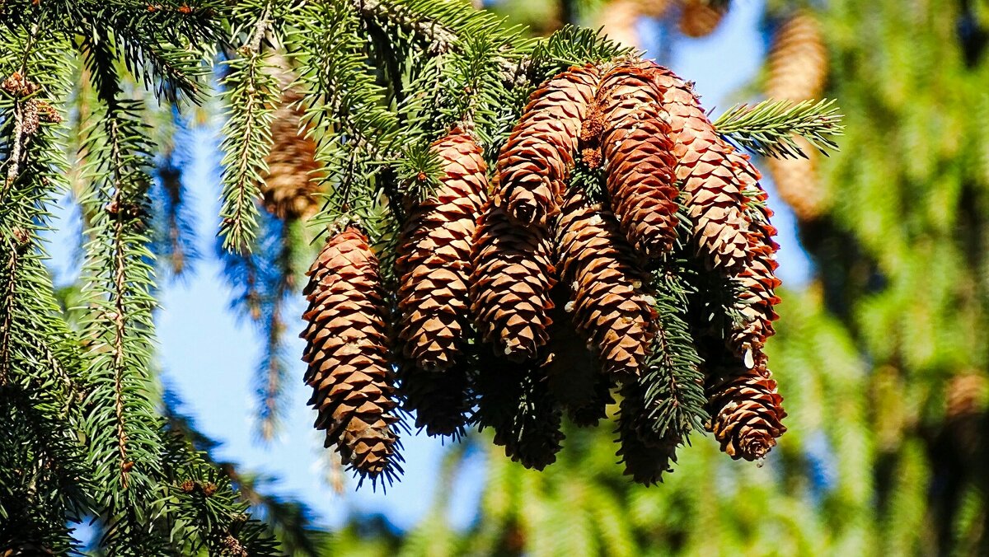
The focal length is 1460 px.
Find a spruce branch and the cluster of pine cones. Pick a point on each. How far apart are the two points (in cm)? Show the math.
Spruce branch: at (122, 311), depth ≈ 75.3 cm
Cluster of pine cones: at (550, 285), depth ≈ 70.4 cm
Gap across the image ≈ 22.0 cm
Depth gap = 75.3 - 70.4 = 4.9 cm
Distance = √(gap across the image² + depth gap²) = √(22.0² + 4.9²) = 22.5 cm
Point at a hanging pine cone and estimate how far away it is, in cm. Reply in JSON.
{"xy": [350, 358], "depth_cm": 70.3}
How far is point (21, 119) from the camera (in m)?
0.74
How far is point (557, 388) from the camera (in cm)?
72.2
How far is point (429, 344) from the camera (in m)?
0.69
